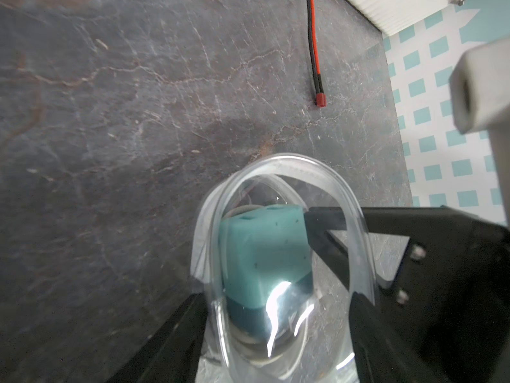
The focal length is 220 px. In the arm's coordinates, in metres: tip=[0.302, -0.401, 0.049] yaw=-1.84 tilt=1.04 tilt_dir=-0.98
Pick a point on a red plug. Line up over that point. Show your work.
Red plug: pixel (320, 99)
Where the gripper would land: (275, 306)
Error right in the picture ≈ 0.092 m
Error up in the picture ≈ 0.153 m
Picture right, in the arm's axes = (cos(yaw), sin(yaw)) = (cos(-1.84), sin(-1.84)) = (-0.266, -0.964)
Picture up, in the arm's axes = (-sin(yaw), cos(yaw)) = (0.964, -0.266)
Move = error right × picture right + error up × picture up = 0.092 × (-0.266, -0.964) + 0.153 × (0.964, -0.266) = (0.123, -0.129) m
New position = tip + move = (0.302, -0.401) + (0.123, -0.129) = (0.425, -0.530) m
Distance to move = √(0.123² + (-0.129)²) = 0.178 m
Lined up already (within 0.02 m)? 0.178 ≥ 0.02, so no
